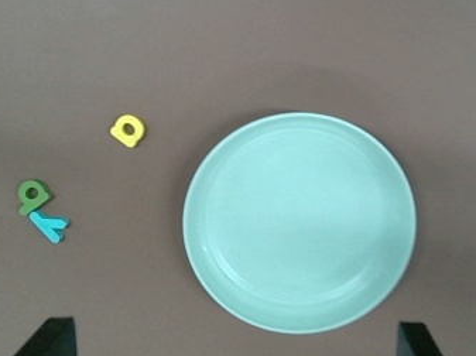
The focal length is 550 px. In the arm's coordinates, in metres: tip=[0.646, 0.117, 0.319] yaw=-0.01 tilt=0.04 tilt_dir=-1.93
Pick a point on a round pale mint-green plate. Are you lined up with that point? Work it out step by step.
Round pale mint-green plate: pixel (300, 206)
Spot straight below the gripper: (266, 147)
Offset right in the image: about 0.029 m
Offset up in the image: about -0.055 m
Image right, in the arm's axes = (cos(yaw), sin(yaw)) = (cos(-0.01), sin(-0.01)) = (1.000, -0.010)
Image up, in the arm's axes = (-sin(yaw), cos(yaw)) = (0.010, 1.000)
Move = offset right * image right + offset up * image up = 0.029 * (1.000, -0.010) + (-0.055) * (0.010, 1.000) = (0.028, -0.055) m
Target = tip + move = (0.646, 0.117) + (0.028, -0.055) = (0.674, 0.062) m
Distance to move = sqrt(0.028^2 + (-0.055)^2) = 0.062 m
Lined up (within 0.02 m)? 0.062 >= 0.02, so no
